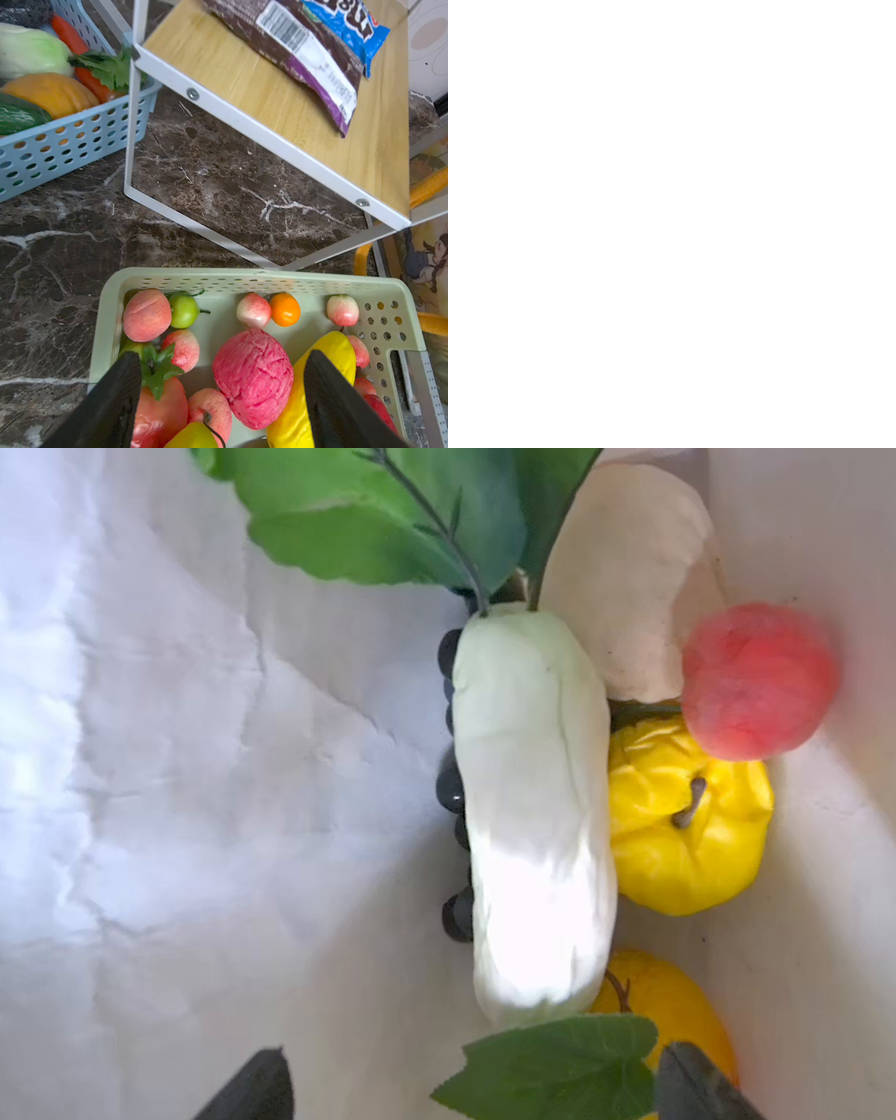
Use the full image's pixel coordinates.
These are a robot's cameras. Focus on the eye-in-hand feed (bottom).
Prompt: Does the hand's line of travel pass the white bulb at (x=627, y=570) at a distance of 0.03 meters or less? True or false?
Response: false

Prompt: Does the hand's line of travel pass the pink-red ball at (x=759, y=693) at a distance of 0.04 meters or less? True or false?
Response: false

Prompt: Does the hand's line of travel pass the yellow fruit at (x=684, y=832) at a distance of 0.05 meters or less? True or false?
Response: false

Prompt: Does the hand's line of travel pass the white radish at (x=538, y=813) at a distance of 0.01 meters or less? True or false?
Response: false

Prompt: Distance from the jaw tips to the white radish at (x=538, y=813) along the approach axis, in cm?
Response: About 4.5 centimeters, forward only.

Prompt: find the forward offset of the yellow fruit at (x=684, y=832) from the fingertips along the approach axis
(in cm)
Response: Approx. 8.2 centimeters.

